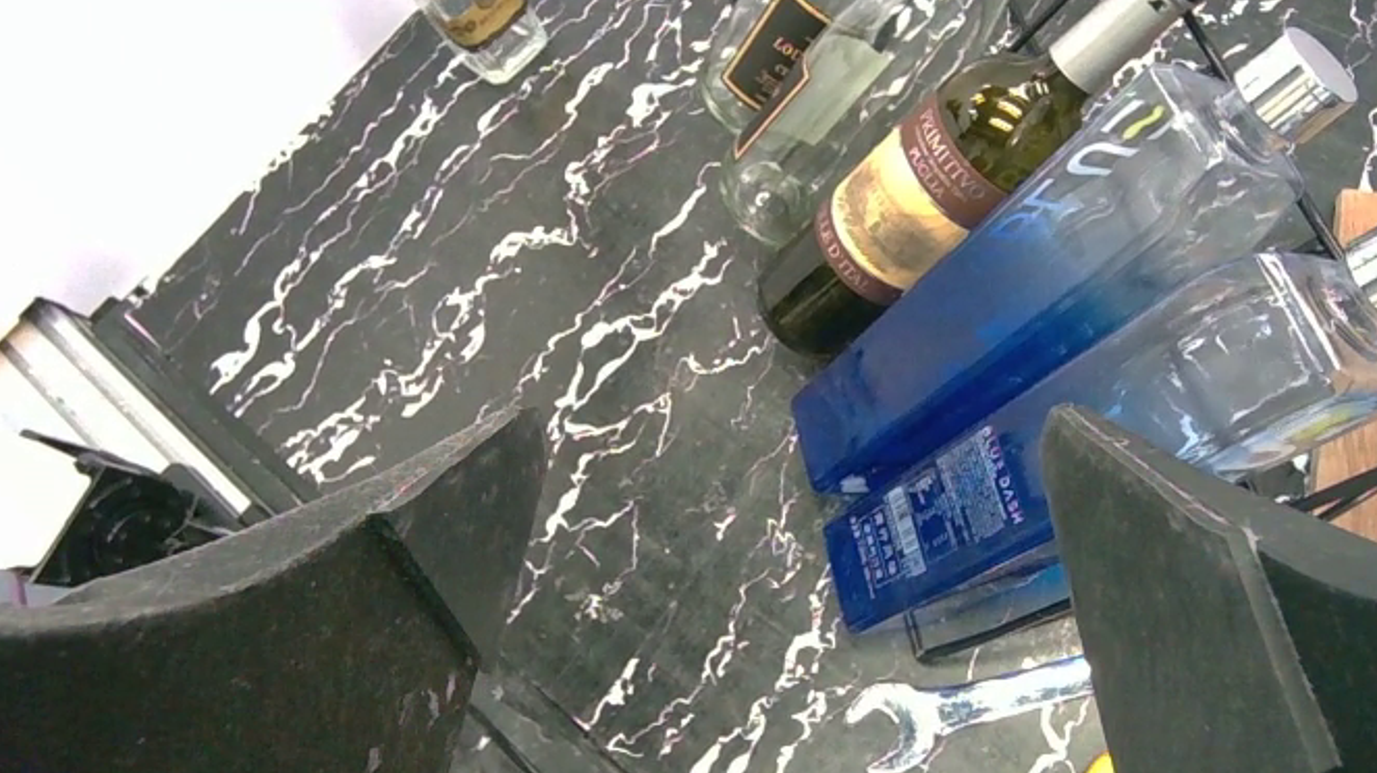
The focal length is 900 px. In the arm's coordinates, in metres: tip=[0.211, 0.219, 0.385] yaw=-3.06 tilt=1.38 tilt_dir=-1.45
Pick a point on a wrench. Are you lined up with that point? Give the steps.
Wrench: at (933, 711)
Spot straight below the gripper: (940, 675)
Error right in the picture: about -0.004 m
Error up in the picture: about -0.018 m
Picture right, in the arm's axes = (cos(yaw), sin(yaw)) = (cos(-3.06), sin(-3.06)) = (-0.997, -0.082)
Picture up, in the arm's axes = (-sin(yaw), cos(yaw)) = (0.082, -0.997)
Move = error right * picture right + error up * picture up = -0.004 * (-0.997, -0.082) + (-0.018) * (0.082, -0.997) = (0.003, 0.018) m
Goal = tip + move = (0.211, 0.219) + (0.003, 0.018) = (0.214, 0.237) m
Length of the move = sqrt(0.003^2 + 0.018^2) = 0.018 m
Lined up (within 0.02 m)? 0.018 < 0.02, so yes
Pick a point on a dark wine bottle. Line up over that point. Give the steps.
Dark wine bottle: at (987, 125)
Spot straight below the gripper: (940, 675)
Error right in the picture: about 0.052 m
Error up in the picture: about 0.217 m
Picture right, in the arm's axes = (cos(yaw), sin(yaw)) = (cos(-3.06), sin(-3.06)) = (-0.997, -0.082)
Picture up, in the arm's axes = (-sin(yaw), cos(yaw)) = (0.082, -0.997)
Move = error right * picture right + error up * picture up = 0.052 * (-0.997, -0.082) + 0.217 * (0.082, -0.997) = (-0.034, -0.221) m
Goal = tip + move = (0.211, 0.219) + (-0.034, -0.221) = (0.177, -0.002) m
Length of the move = sqrt((-0.034)^2 + (-0.221)^2) = 0.224 m
Already lined up (within 0.02 m)? 0.224 >= 0.02, so no
